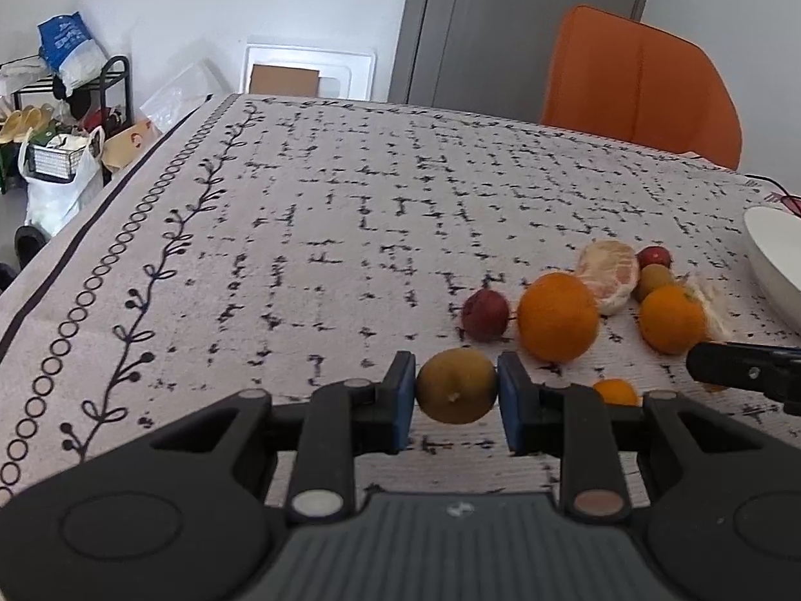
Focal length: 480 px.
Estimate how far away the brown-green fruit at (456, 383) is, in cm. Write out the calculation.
Physical size ≈ 2.2 cm
Edge pixels: (456, 348), (456, 424)
Size in pixels = 424 - 348 = 76 px
Depth = focal length · physical size / size in pixels = 480 · 2.2 / 76 = 13.9 cm
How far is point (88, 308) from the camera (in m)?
0.174
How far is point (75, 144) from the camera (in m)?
1.110
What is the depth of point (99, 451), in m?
0.125
